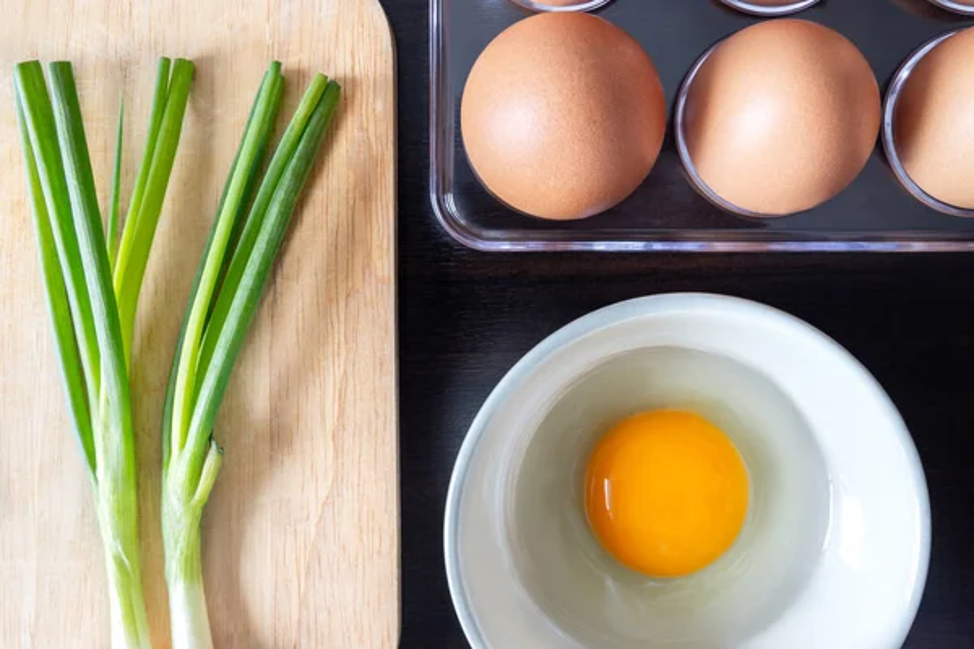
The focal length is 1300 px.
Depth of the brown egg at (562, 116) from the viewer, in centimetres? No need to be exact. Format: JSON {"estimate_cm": 27}
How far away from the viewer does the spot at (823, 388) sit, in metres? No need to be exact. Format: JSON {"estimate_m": 0.28}
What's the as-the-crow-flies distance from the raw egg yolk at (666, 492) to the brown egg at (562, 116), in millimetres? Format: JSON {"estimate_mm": 90}
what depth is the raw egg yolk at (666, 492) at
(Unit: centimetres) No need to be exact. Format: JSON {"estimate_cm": 30}
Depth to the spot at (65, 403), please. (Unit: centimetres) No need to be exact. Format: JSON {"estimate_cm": 30}
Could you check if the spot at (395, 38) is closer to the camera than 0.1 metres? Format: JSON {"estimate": false}
